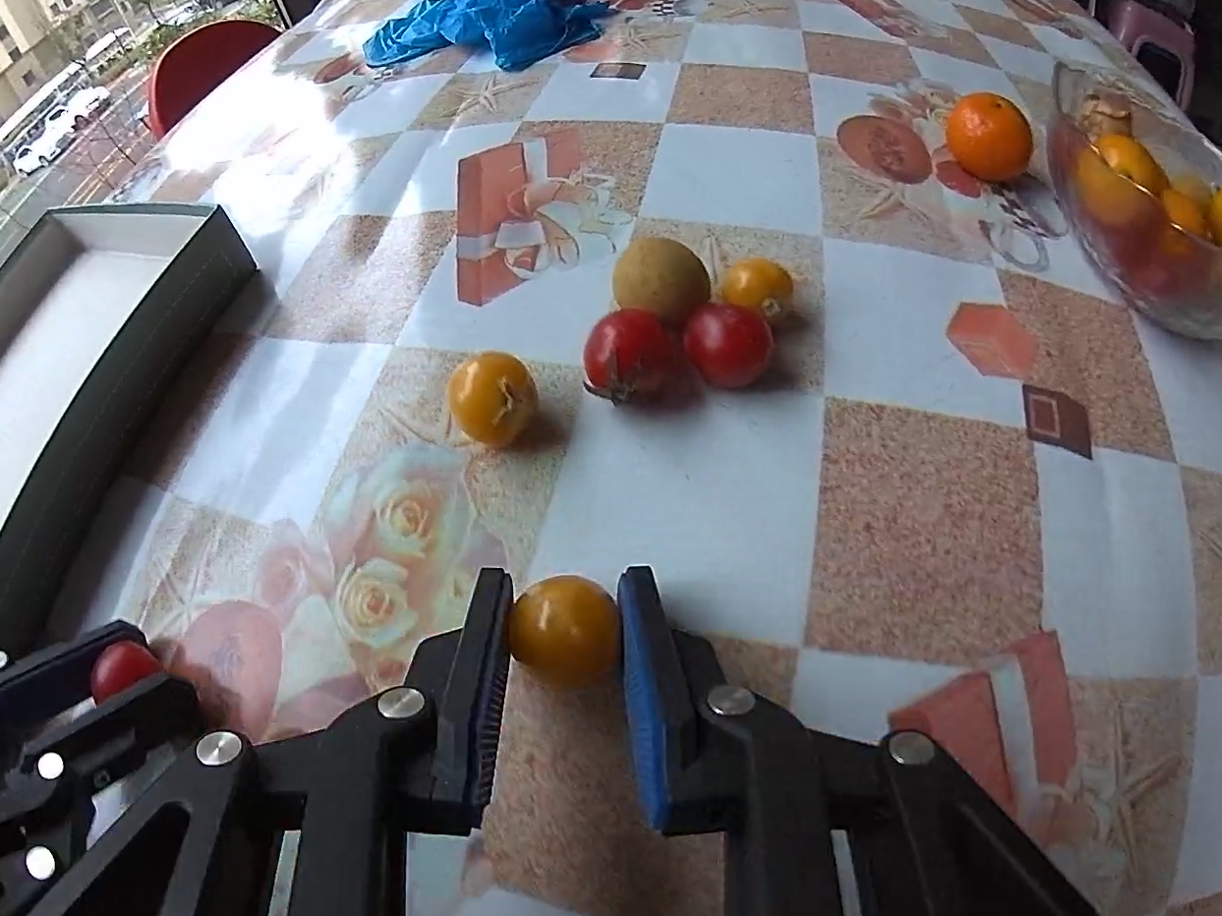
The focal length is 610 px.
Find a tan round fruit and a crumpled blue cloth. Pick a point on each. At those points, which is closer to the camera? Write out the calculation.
Tan round fruit: pixel (661, 278), depth ≈ 15.1 cm
Crumpled blue cloth: pixel (497, 11), depth ≈ 27.2 cm
Compare the depths: 15.1 < 27.2
Closer to the camera: tan round fruit
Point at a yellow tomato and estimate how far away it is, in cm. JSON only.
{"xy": [563, 629], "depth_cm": 10.7}
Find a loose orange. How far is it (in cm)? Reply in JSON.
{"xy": [987, 137], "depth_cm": 16.6}
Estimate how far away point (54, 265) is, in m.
0.272
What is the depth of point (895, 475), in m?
0.133
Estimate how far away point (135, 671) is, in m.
0.121
